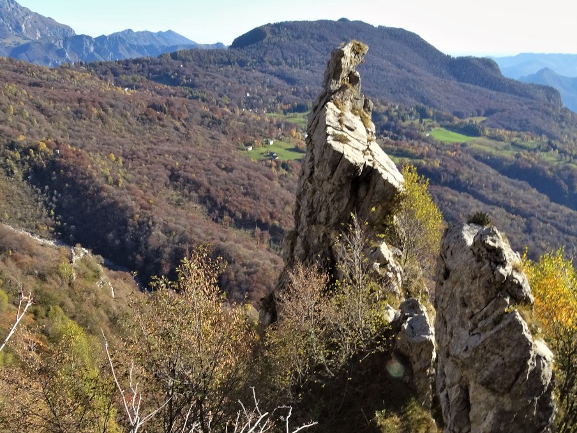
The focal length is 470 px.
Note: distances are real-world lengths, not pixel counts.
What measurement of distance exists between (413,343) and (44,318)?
47820mm

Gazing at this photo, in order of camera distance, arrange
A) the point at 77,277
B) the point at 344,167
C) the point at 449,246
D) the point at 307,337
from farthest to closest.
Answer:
the point at 77,277, the point at 344,167, the point at 307,337, the point at 449,246

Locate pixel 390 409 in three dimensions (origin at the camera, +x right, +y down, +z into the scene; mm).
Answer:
(3395, 6450, 15259)

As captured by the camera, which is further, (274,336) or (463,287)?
(274,336)

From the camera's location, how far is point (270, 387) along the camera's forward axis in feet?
53.2

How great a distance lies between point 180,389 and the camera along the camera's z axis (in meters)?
13.7

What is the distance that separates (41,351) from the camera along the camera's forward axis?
54.0 ft

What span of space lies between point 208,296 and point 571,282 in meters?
11.9

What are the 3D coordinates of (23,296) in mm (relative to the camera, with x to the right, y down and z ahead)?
(-2083, 634, 3574)

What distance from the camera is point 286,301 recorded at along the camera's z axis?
62.4 ft

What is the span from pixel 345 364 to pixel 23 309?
51.4ft

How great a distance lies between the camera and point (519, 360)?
29.0ft

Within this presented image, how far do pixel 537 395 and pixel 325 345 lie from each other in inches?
388

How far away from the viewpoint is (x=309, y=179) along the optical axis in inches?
925

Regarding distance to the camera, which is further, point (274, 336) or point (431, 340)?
point (274, 336)

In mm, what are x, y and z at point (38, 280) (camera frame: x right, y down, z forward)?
(-37035, 9512, 67622)

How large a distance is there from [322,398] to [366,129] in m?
14.3

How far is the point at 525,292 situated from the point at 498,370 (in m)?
1.70

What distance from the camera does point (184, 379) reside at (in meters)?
13.6

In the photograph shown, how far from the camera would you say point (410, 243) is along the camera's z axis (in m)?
24.9

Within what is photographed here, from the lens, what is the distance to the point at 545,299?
63.6 feet

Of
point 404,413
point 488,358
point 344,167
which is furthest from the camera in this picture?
point 344,167

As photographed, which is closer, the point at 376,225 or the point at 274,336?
the point at 274,336
